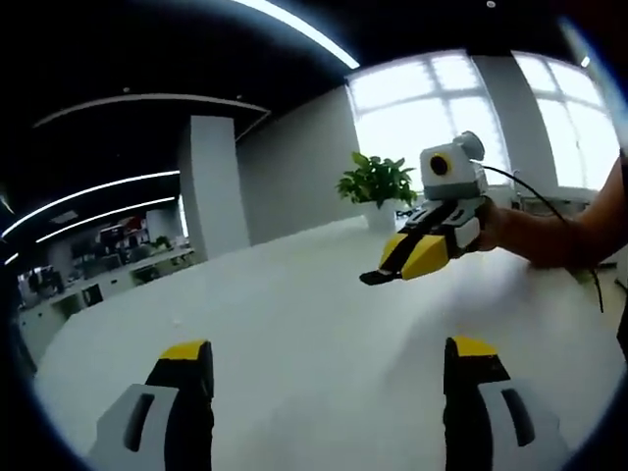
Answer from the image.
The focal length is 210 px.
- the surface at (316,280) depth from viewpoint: 0.389m.
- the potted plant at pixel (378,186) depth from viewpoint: 0.839m.
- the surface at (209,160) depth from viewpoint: 2.166m.
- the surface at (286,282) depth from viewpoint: 0.410m.
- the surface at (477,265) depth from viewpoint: 0.295m.
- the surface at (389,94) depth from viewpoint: 1.945m.
